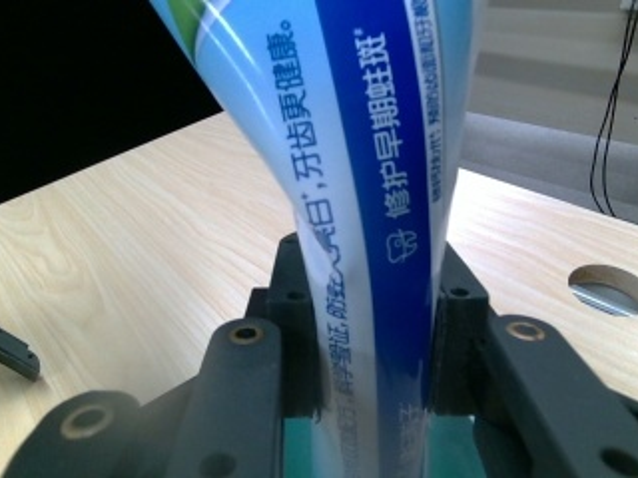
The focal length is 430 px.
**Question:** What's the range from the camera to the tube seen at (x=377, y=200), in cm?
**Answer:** Close to 6.1 cm.

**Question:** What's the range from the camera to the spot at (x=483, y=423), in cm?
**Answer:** 7.4 cm, roughly.

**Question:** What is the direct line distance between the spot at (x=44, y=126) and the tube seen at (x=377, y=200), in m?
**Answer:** Around 0.965 m.

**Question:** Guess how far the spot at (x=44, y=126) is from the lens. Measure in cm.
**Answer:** About 83.4 cm from the camera.

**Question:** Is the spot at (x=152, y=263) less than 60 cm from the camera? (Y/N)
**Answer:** Y

